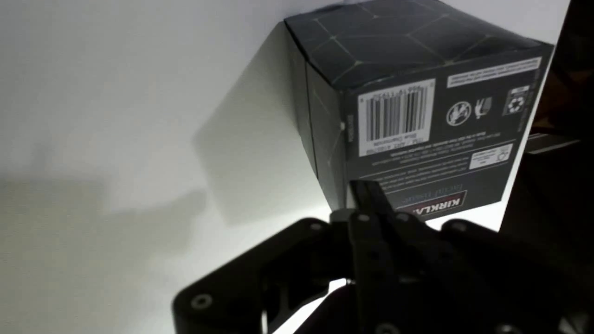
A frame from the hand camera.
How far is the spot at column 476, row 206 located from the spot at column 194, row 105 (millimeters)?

~230 millimeters

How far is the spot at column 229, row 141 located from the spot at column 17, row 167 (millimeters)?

~176 millimeters

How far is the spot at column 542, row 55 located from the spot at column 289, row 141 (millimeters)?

~203 millimeters

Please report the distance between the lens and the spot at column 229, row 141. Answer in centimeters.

~31.2 centimeters

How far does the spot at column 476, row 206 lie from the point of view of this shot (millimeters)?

~236 millimeters

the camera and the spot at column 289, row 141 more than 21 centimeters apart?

Yes

